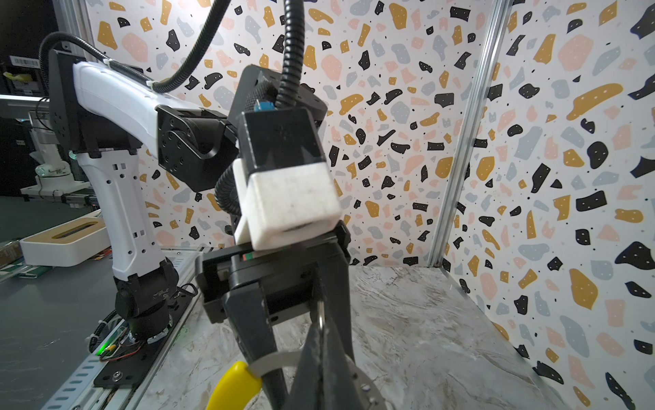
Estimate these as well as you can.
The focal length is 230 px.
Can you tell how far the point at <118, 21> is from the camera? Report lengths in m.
0.570 m
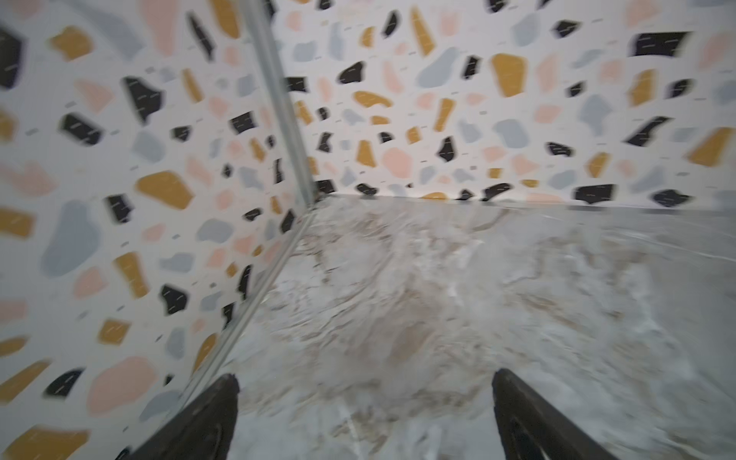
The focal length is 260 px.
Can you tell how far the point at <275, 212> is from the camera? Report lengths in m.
0.503 m
